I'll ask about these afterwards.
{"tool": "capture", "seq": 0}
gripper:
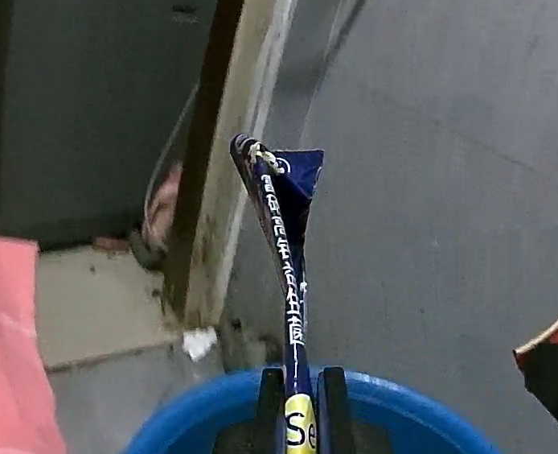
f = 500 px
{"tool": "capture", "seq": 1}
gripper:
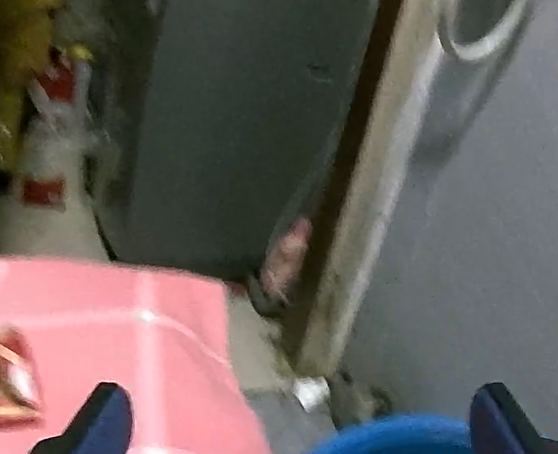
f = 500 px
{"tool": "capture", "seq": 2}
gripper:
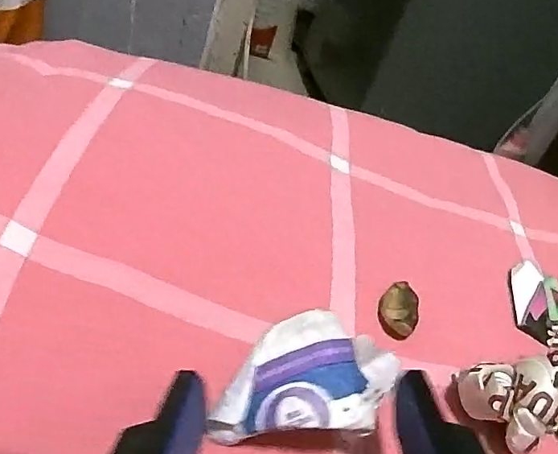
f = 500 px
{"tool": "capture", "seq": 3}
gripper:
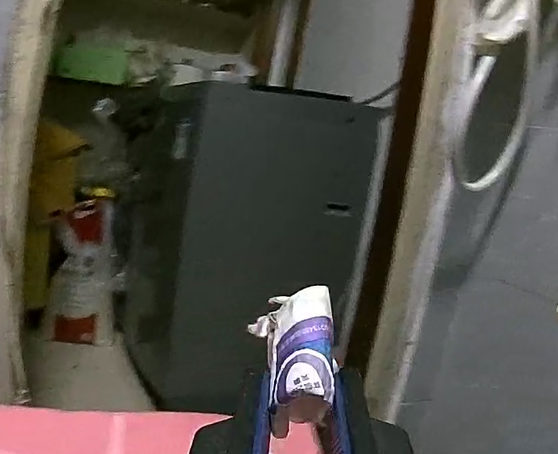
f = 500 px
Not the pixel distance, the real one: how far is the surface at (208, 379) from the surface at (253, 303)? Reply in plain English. Estimated: 224 mm.
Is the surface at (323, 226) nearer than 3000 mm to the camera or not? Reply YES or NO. YES.
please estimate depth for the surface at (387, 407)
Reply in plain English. Looks like 949 mm.
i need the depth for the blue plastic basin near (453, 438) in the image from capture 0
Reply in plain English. That's 326 mm.
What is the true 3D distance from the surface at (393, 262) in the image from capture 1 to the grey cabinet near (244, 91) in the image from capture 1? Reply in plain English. They're about 492 mm apart.
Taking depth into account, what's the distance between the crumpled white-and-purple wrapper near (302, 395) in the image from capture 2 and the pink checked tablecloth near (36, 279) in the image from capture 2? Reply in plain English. Best guess: 77 mm.
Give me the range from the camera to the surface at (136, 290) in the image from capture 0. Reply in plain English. I'd estimate 1088 mm.
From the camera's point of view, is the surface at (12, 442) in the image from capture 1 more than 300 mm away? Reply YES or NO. NO.
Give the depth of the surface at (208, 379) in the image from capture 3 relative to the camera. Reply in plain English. Estimated at 1185 mm.
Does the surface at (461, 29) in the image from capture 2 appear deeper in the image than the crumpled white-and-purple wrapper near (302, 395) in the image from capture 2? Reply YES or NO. YES.
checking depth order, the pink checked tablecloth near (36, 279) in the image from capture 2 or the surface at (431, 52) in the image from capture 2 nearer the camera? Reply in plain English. I'd say the pink checked tablecloth near (36, 279) in the image from capture 2.
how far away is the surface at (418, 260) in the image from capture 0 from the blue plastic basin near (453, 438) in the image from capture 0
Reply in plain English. It comes to 396 mm.
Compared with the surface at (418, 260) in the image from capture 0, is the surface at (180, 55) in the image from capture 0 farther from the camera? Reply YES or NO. YES.
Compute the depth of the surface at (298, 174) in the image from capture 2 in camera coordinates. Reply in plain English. About 209 mm.
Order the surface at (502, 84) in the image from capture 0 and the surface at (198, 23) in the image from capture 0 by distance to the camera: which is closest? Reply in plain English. the surface at (502, 84) in the image from capture 0
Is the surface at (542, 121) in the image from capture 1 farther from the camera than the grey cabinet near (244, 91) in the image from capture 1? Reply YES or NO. NO.
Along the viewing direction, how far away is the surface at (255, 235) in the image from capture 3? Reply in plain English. The surface at (255, 235) in the image from capture 3 sits about 1161 mm away.
